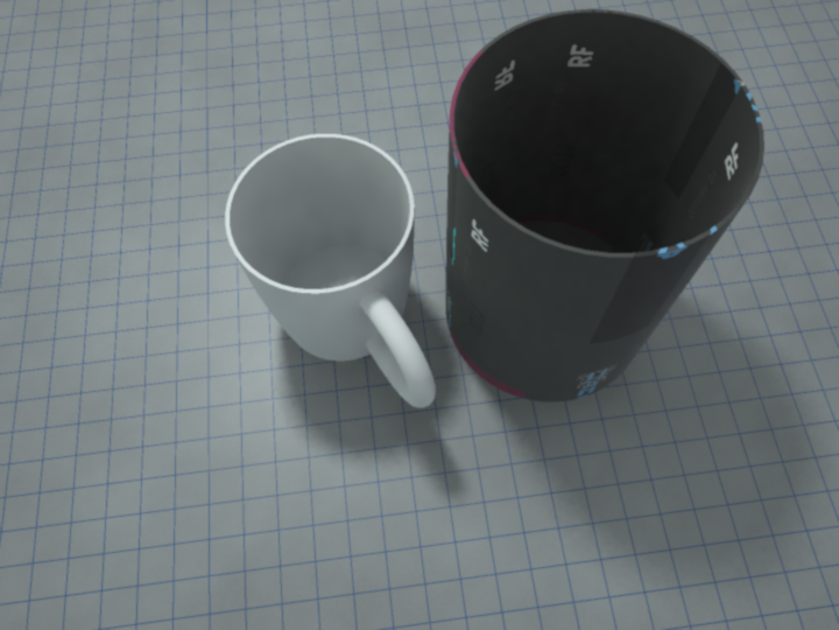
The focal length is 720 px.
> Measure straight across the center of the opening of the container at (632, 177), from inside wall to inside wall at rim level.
9.3 centimeters
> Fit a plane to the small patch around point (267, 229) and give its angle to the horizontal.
86 deg
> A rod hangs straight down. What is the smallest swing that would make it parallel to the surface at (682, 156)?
1 deg
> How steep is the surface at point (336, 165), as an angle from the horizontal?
88 deg
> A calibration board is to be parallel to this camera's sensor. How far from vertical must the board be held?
65 deg
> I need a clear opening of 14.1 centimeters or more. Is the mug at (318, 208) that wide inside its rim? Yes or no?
no
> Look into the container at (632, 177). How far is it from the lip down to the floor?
12.6 centimeters
